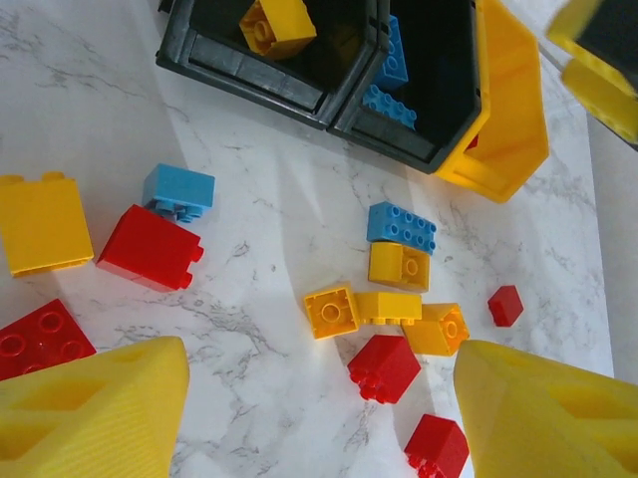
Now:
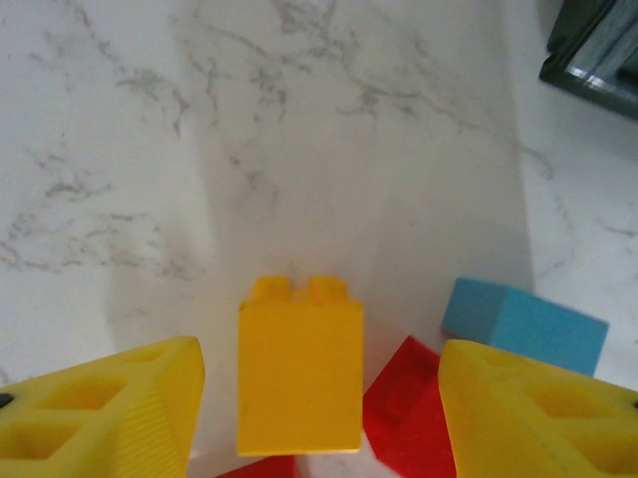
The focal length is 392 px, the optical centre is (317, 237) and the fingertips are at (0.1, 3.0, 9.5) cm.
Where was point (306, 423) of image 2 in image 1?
[54, 247]
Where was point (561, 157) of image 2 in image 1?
[191, 111]
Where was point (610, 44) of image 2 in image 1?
[182, 42]
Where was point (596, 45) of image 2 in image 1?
[176, 42]
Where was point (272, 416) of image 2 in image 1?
[30, 247]
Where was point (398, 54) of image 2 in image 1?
[74, 51]
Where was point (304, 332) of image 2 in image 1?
[39, 197]
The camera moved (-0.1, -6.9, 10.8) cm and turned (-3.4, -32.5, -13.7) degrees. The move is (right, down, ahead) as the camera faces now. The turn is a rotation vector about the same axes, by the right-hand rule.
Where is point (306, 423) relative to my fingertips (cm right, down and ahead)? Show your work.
Same point in image 1: (54, 247)
Lens distortion: small
With the camera's turn undone = (54, 247) rotated by (3.4, 32.5, 13.7) degrees = (312, 196)
Parallax in y = 196 − 423 = -227 px
Pixels from centre = 196 − 237 = -41 px
Depth = (focal length × move down − pixels from centre × move ahead) ÷ parallax = (392 × (-6.9) − (-41) × 10.8) ÷ (-227) = (-2704.8 − (-442.8)) ÷ (-227) = -2262 ÷ (-227) = 10.0 cm
Right of the camera = (x − centre x) × depth ÷ focal length = (306 − 317) × 10.0 ÷ 392 = -0.3 cm
Down from the camera = (y − centre y) × depth ÷ focal length = (423 − 237) × 10.0 ÷ 392 = 4.7 cm
Offset = (right, down, depth) − fingertips = (-0.3, 4.7, 10.0) − (0.1, 3.0, 9.5) = (-0.4, 1.7, 0.5) cm
Would closing now pinch that exact spot? maybe
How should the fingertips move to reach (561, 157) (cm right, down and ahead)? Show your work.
Same point in image 1: (191, 111)
Lens distortion: small
With the camera's turn undone = (191, 111) rotated by (3.4, 32.5, 13.7) degrees = (455, 84)
Parallax in x = 455 − 561 = -106 px
Pixels from centre = 455 − 317 = 138 px
Depth = (focal length × move right − pixels from centre × move ahead) ÷ parallax = (392 × (-0.1) − 138 × 10.8) ÷ (-106) = (-39.2 − 1490.4) ÷ (-106) = -1529.6 ÷ (-106) = 14.4 cm
Right of the camera = (x − centre x) × depth ÷ focal length = (561 − 317) × 14.4 ÷ 392 = 9.0 cm
Down from the camera = (y − centre y) × depth ÷ focal length = (157 − 237) × 14.4 ÷ 392 = -2.9 cm
Offset = (right, down, depth) − fingertips = (9.0, -2.9, 14.4) − (0.1, 3.0, 9.5) = (8.9, -5.9, 4.9) cm
Would closing now pinch that exact spot? no
